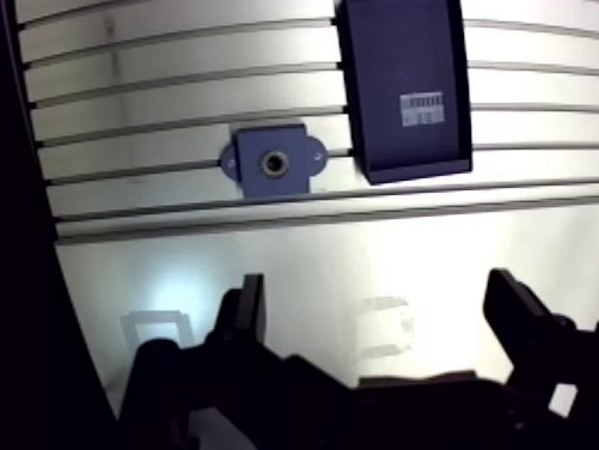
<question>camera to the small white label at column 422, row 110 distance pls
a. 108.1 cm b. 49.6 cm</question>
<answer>b.</answer>
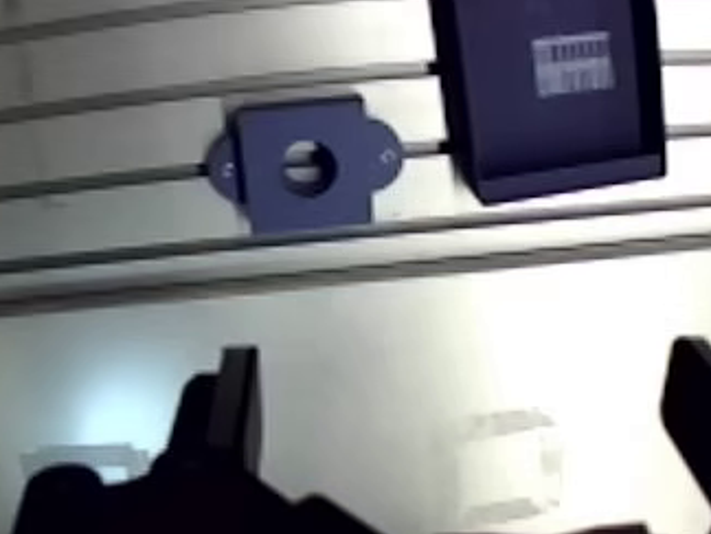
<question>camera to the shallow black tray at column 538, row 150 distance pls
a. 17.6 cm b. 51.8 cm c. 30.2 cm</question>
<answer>b.</answer>
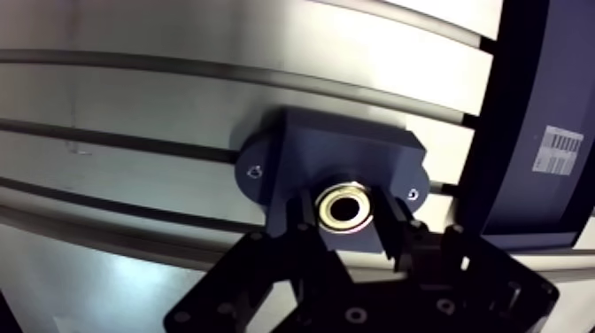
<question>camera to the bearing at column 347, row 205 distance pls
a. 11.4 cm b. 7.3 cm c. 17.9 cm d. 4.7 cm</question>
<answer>c.</answer>
